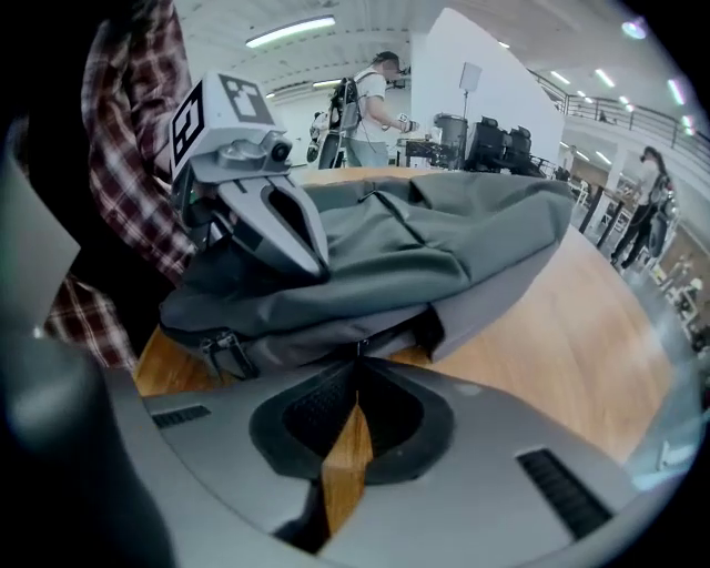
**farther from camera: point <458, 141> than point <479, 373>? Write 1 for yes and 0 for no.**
1

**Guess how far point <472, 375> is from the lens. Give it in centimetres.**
12.8

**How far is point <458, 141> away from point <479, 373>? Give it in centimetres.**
359.4

